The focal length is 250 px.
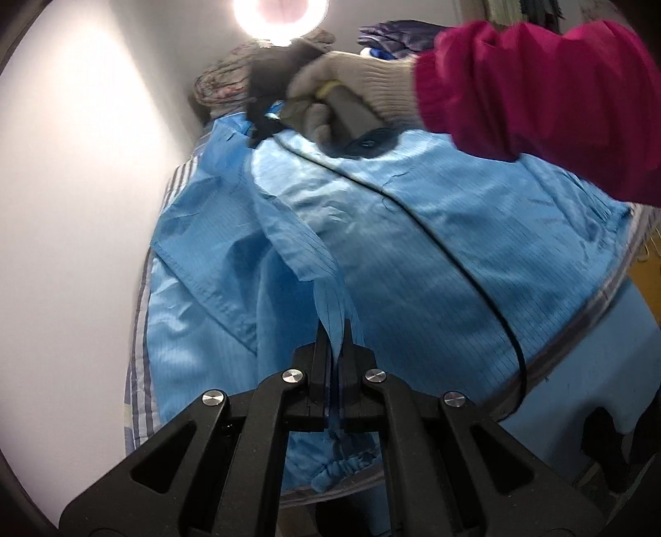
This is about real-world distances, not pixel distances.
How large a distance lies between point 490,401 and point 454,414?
11.2cm

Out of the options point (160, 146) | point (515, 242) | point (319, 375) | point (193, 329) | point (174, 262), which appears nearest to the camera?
point (319, 375)

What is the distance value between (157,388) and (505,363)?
310mm

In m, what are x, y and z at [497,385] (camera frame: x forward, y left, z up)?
(0.133, -0.114, -0.084)

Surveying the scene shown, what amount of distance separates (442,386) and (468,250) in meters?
0.12

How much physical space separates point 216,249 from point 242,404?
24.5cm

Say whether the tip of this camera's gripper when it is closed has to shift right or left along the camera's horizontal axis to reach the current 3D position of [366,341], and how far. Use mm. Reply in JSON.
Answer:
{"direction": "right", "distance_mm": 26}

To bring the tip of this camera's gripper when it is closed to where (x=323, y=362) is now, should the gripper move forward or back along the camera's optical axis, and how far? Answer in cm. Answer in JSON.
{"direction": "back", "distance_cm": 4.0}

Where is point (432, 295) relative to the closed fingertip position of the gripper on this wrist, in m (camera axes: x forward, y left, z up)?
(0.055, -0.078, 0.010)

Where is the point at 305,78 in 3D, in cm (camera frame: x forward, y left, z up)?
(16.7, 2.1, 15.0)

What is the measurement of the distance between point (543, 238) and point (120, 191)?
0.63 m

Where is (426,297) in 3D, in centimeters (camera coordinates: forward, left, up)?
(18.5, -7.3, -2.6)

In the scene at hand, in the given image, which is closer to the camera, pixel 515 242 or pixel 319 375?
pixel 319 375

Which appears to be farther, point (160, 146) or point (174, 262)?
point (160, 146)

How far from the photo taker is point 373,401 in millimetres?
72

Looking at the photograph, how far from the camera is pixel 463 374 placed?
0.14 meters

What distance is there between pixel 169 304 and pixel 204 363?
0.357ft

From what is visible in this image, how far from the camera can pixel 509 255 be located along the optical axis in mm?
181

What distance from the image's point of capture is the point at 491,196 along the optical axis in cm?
22.4

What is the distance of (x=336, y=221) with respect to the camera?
0.857 feet

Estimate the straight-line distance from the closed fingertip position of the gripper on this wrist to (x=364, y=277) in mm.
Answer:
89

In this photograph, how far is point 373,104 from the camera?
15.0cm

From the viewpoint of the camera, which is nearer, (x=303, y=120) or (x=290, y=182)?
(x=303, y=120)

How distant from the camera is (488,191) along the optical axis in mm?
228

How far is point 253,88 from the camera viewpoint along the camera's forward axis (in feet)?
0.60

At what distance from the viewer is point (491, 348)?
147 mm

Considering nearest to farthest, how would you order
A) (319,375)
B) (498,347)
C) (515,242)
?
1. (319,375)
2. (498,347)
3. (515,242)
